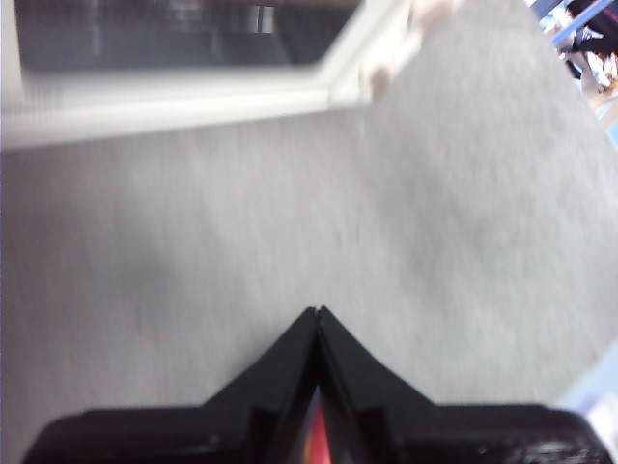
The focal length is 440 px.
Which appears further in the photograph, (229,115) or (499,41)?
(499,41)

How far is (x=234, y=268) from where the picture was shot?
360mm

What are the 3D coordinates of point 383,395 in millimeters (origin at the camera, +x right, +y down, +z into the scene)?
(12, 30, 81)

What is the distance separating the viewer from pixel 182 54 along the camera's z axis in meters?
0.323

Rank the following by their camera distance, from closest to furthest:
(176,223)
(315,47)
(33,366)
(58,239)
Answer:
(33,366) < (58,239) < (176,223) < (315,47)

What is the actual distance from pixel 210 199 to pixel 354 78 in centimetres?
19.4

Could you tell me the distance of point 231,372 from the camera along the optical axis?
0.329 meters

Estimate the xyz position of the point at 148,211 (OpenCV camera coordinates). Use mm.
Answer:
(-131, -17, 344)

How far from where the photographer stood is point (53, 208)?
1.028 feet

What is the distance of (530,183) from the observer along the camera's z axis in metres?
0.604

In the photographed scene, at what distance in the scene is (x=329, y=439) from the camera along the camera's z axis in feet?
0.350

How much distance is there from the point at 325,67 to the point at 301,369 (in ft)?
1.191

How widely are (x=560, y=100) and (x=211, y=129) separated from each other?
0.615 metres

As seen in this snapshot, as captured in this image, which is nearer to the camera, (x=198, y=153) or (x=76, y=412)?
(x=76, y=412)

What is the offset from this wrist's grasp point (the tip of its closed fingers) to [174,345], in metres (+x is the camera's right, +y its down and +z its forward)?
(-0.103, 0.052, 0.194)

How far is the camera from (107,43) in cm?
28.5

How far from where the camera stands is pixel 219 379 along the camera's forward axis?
32.3 centimetres

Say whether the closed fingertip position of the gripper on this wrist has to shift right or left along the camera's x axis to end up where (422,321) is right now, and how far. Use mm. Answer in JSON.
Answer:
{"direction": "right", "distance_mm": 104}

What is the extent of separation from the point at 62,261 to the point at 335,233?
22.7cm

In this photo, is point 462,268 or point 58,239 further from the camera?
point 462,268

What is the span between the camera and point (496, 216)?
0.546 metres

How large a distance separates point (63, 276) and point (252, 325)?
0.138 metres

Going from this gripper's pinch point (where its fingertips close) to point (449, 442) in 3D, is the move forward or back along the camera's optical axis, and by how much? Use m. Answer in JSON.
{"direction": "back", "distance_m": 0.071}

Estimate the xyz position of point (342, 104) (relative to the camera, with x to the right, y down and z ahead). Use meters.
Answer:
(0.029, -0.141, 0.485)

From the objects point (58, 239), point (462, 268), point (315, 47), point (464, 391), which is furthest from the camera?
point (462, 268)

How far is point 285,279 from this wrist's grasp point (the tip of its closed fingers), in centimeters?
25.6

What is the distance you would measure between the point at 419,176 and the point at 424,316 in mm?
164
